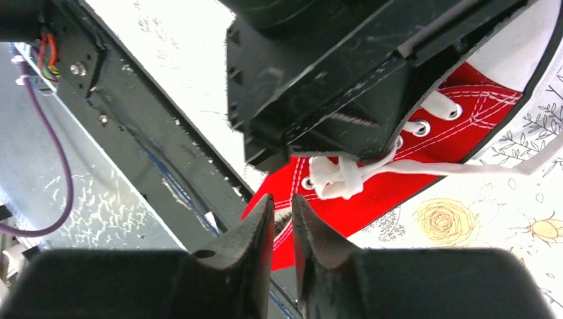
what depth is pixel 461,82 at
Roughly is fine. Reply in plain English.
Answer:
The range from the camera to pixel 461,82 is 0.13 meters.
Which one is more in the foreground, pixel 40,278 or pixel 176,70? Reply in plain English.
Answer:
For pixel 40,278 versus pixel 176,70, closer to the camera is pixel 40,278.
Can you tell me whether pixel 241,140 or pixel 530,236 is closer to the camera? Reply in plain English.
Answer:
Between pixel 241,140 and pixel 530,236, the lens is nearest to pixel 530,236.
